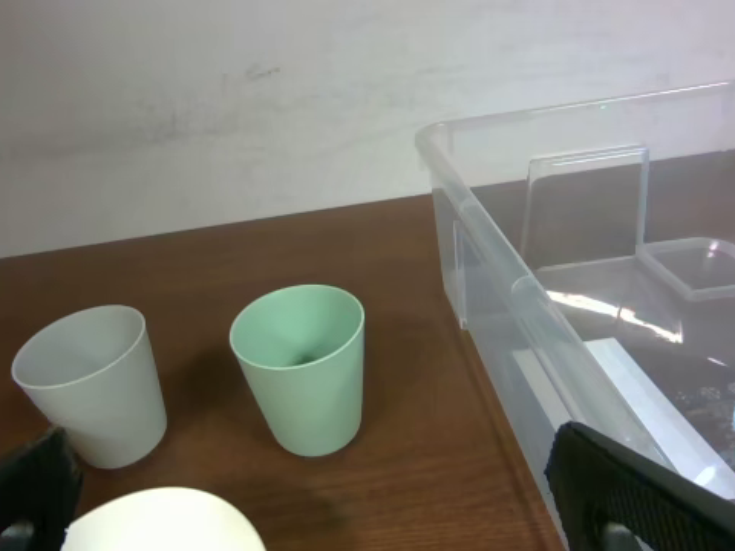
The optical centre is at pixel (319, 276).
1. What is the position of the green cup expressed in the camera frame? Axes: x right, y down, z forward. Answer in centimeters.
(-1.3, 3.4, 32.5)
